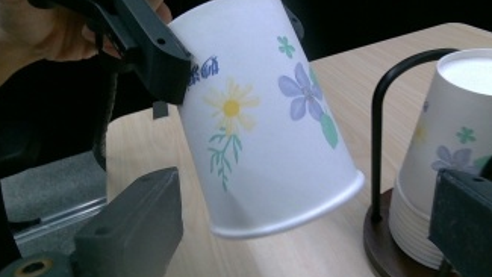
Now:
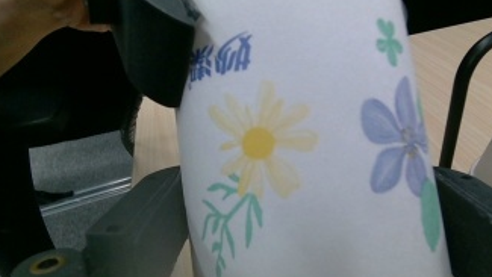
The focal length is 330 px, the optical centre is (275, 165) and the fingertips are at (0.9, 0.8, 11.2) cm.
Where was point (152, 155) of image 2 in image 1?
[123, 167]
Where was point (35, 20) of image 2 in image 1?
[14, 57]
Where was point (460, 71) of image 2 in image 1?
[375, 95]
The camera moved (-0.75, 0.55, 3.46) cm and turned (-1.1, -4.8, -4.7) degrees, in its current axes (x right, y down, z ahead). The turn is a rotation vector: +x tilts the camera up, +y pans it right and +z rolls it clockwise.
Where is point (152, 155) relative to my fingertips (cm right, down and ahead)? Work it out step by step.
Match in image 1: (123, 167)
Lens distortion: small
Corrected for the turn = (123, 167) rotated by (1.1, 4.8, 4.7) degrees = (156, 150)
Parallax in y = 150 - 155 = -5 px, too small to triangulate
Estimated depth ≈ 32.4 cm
Right of the camera = (x - centre x) · depth / focal length = (152 - 275) · 32.4 / 330 = -12.1 cm
Down from the camera = (y - centre y) · depth / focal length = (155 - 165) · 32.4 / 330 = -1.0 cm
From the fingertips = (right, down, depth) - fingertips = (-12.1, -1.0, 32.4) - (0.9, 0.8, 11.2) = (-13.0, -1.8, 21.2) cm
Between the fingers? no
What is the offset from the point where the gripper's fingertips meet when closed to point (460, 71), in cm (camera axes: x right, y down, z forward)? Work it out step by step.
Match in image 1: (375, 95)
Lens distortion: small
Corrected for the turn = (375, 95) rotated by (1.1, 4.8, 4.7) degrees = (412, 96)
Parallax in x = 412 - 460 = -48 px
Pixels from centre = 412 - 275 = 137 px
Depth = (focal length · move right - pixels from centre · move ahead) / parallax = (330 · (-0.75) - 137 · 3.46) / (-48) = (-247.5 - 474.02) / (-48) = -721.52 / (-48) = 15.0 cm
Right of the camera = (x - centre x) · depth / focal length = (460 - 275) · 15.0 / 330 = 8.4 cm
Down from the camera = (y - centre y) · depth / focal length = (71 - 165) · 15.0 / 330 = -4.3 cm
From the fingertips = (right, down, depth) - fingertips = (8.4, -4.3, 15.0) - (0.9, 0.8, 11.2) = (7.5, -5.1, 3.8) cm
Between the fingers? no
